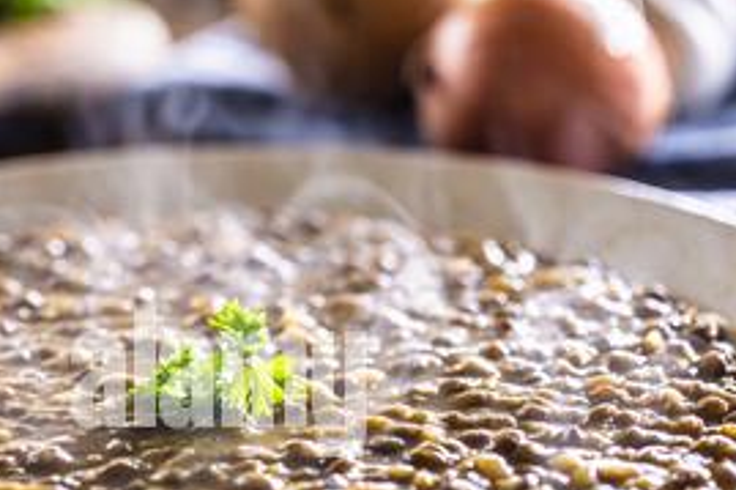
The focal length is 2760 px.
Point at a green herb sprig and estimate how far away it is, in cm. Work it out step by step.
Location: (228, 368)
Edge pixels: (135, 387), (291, 359)
Size in the image = √((291 - 135)² + (387 - 359)²) = 158 px
Real size ≈ 2.8 cm
Distance = focal length · real size / size in the image = 2760 · 2.8 / 158 = 48.9 cm
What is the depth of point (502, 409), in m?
0.495
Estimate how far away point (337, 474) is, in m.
0.470
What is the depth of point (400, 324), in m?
0.539
